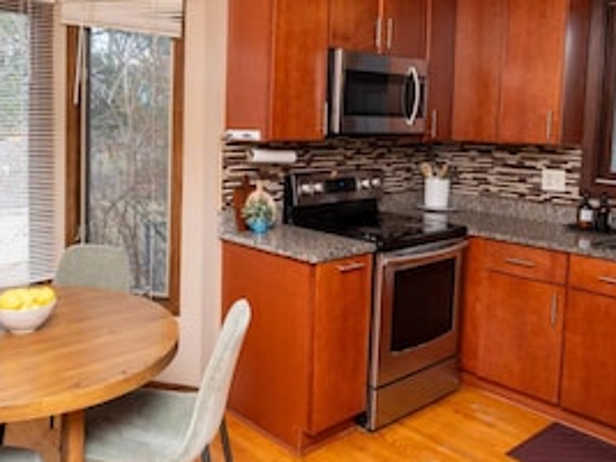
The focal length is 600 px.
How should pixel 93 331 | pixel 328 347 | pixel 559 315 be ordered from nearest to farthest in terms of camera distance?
pixel 93 331
pixel 328 347
pixel 559 315

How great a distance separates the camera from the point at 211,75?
2.89 meters

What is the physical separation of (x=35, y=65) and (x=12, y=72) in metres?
0.12

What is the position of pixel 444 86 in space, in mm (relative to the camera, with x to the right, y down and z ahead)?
(760, -870, 3675)

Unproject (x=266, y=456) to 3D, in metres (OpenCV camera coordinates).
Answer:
(-0.21, 0.95, 2.74)

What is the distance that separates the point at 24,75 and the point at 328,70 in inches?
59.3

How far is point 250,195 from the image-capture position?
2991 mm

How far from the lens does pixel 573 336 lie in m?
3.18

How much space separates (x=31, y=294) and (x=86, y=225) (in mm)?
1266

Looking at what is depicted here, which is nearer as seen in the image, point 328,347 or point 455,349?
point 328,347

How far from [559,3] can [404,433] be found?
2.30m

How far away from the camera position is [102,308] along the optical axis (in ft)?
7.00

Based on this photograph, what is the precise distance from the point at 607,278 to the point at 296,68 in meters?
1.68

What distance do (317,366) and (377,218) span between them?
108 cm

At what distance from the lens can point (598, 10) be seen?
351 centimetres

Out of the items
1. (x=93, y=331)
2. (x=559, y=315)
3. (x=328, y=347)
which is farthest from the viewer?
(x=559, y=315)

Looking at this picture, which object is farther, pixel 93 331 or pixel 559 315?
pixel 559 315

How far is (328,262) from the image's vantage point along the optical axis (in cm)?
263

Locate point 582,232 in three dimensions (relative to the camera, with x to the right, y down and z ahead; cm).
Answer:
(138, -3, 351)

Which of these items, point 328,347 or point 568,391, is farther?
point 568,391

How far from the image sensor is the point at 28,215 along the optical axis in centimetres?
289

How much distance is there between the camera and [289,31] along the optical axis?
269cm

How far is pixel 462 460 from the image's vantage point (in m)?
2.87
